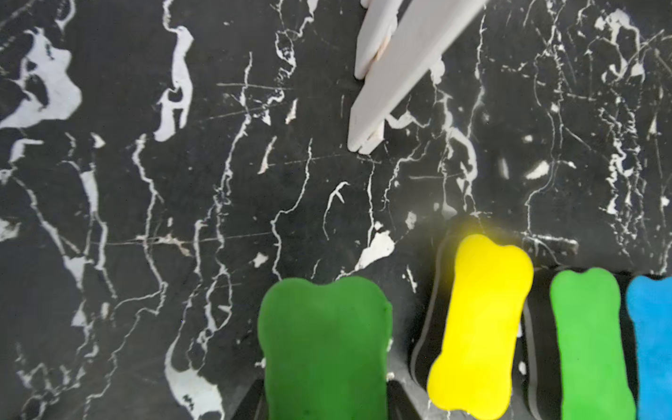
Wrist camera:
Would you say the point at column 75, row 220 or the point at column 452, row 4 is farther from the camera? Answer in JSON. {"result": "point at column 75, row 220"}
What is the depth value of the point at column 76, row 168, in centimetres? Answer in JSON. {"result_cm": 13.3}
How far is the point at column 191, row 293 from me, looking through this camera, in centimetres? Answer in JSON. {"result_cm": 13.6}
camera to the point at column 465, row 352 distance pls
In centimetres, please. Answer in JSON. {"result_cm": 13.4}
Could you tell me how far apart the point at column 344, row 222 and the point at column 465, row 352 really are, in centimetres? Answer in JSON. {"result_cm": 7.4}
